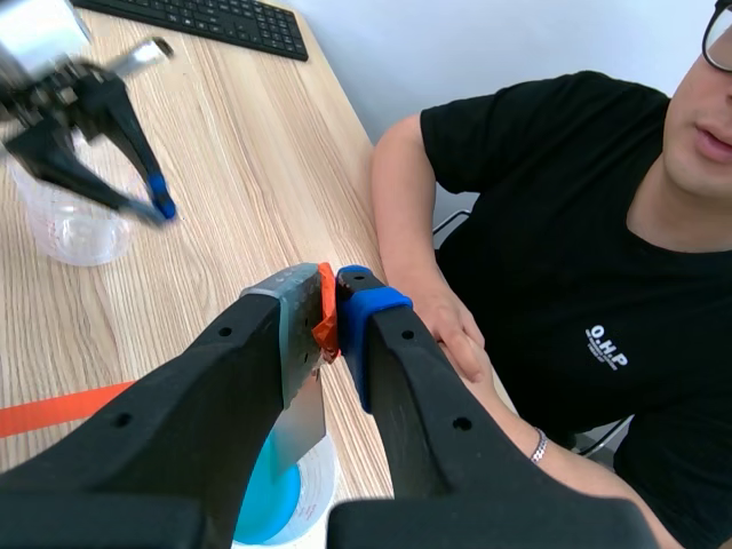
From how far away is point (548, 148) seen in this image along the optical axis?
1.797 feet

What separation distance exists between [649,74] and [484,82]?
26.4 centimetres

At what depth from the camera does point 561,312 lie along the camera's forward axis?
0.56 meters

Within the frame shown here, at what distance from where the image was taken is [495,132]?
0.57 m

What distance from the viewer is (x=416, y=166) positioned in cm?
60.6

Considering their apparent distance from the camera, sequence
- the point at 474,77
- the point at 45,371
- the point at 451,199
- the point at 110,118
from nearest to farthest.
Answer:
the point at 110,118 < the point at 45,371 < the point at 474,77 < the point at 451,199

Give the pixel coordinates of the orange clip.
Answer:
(326, 326)

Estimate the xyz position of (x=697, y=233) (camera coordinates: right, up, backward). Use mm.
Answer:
(333, 39, -455)

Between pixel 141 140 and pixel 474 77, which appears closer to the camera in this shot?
pixel 141 140

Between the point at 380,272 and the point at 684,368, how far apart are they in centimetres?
35.1

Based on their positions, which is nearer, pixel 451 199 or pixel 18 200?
pixel 18 200

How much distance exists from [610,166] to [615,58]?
0.34 meters

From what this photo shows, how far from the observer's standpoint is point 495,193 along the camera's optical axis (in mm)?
613

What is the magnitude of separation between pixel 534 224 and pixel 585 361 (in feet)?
0.59

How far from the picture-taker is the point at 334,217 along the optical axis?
569 mm

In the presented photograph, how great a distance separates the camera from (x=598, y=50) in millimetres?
719

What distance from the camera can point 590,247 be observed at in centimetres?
52.2

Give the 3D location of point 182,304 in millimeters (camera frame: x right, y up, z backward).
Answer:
(-175, -30, -410)
